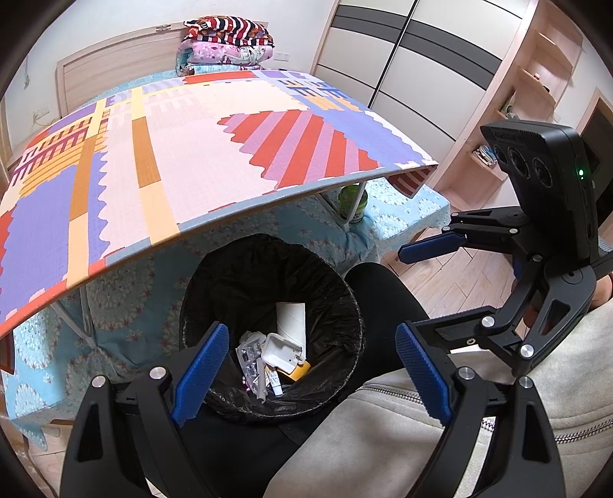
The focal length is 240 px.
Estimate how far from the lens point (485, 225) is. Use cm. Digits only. 16.0
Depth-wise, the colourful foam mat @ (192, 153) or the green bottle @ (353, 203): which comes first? colourful foam mat
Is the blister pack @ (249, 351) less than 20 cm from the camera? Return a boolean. False
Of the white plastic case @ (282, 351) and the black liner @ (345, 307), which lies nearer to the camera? black liner
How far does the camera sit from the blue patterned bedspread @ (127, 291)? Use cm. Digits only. 35.3
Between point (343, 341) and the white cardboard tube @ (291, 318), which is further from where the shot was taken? white cardboard tube @ (291, 318)
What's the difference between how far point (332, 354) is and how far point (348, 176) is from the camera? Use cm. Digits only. 5.5
